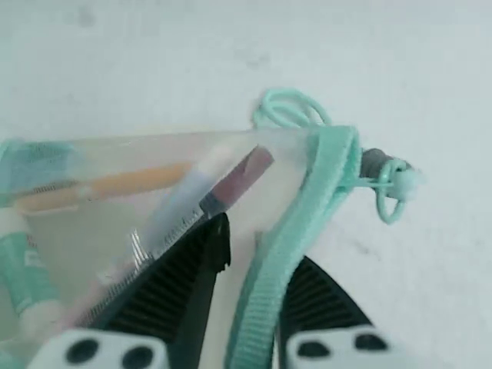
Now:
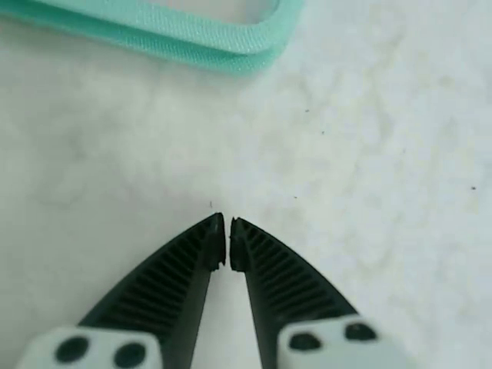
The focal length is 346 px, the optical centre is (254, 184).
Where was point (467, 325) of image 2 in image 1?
out of view
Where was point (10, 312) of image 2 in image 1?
out of view
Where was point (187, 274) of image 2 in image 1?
on the gripper
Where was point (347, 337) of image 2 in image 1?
on the gripper
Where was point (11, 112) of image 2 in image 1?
out of view
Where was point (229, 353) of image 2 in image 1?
out of view
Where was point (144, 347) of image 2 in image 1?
on the gripper
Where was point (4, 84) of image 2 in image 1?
out of view
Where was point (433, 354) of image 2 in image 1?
out of view
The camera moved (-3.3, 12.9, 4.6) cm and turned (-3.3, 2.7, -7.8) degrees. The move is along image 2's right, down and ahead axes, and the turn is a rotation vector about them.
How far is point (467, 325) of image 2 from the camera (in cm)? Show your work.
Match in image 1: out of view, so can't triangulate
Depth ≈ 17.8 cm
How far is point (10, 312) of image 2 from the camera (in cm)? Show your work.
Match in image 1: out of view, so can't triangulate
Depth ≈ 14.1 cm
